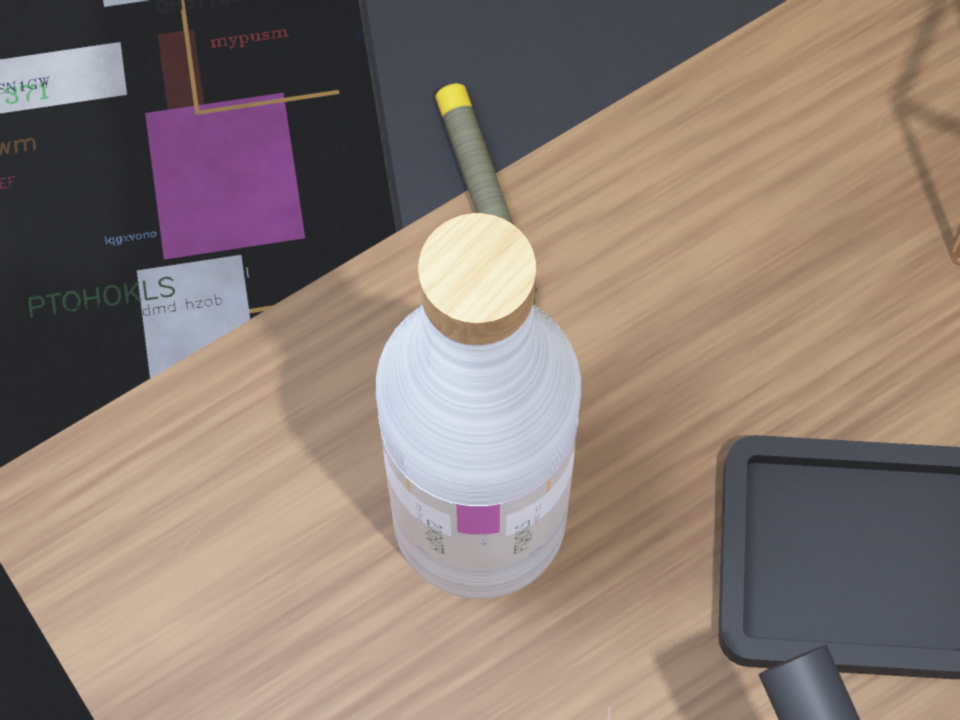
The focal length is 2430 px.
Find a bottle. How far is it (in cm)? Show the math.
Pixel: (478, 415)
Edges: (378, 406), (579, 406)
Apparent span = 579 − 378 = 201 px
Actual span ≈ 5.8 cm
Distance from the camera = focal length × actual span / apparent span = 2430 × 5.8 / 201 = 70.1 cm
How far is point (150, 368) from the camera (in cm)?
185.4
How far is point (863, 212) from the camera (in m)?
0.875
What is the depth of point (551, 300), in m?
0.864
